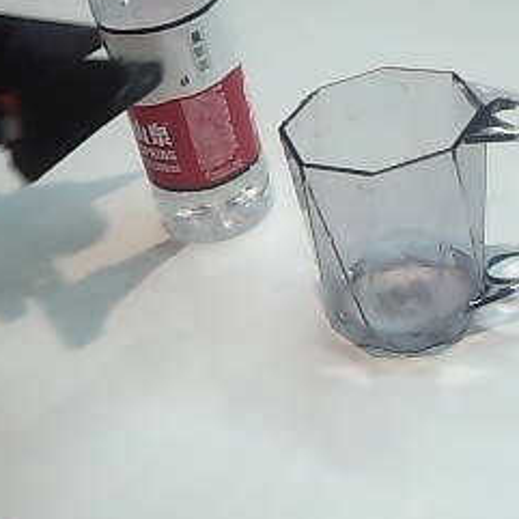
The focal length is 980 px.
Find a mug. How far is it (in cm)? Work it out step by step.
Position in the image: (384, 145)
Edges: (403, 69), (469, 321)
Apparent size = √((469 - 403)² + (321 - 69)²) = 260 px
Real size ≈ 11.1 cm
Distance = focal length · real size / apparent size = 980 · 11.1 / 260 = 41.8 cm
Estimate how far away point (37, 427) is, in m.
0.443
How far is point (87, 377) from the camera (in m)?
0.462
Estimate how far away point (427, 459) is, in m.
0.380
